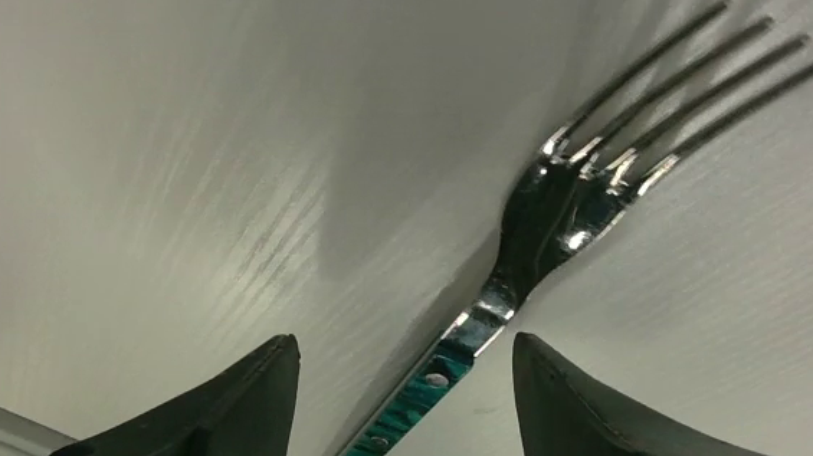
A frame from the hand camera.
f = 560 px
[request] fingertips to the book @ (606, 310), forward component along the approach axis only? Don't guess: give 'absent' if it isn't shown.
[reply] absent
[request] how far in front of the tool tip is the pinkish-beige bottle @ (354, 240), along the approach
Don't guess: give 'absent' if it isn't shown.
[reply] absent
[request] At which pixel can you see the fork, and how far away, in centimeters? Don't guess: give 'absent' if it isn't shown.
[reply] (551, 219), 12.4 centimeters
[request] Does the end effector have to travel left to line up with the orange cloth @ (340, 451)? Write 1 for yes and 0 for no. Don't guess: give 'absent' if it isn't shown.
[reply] absent
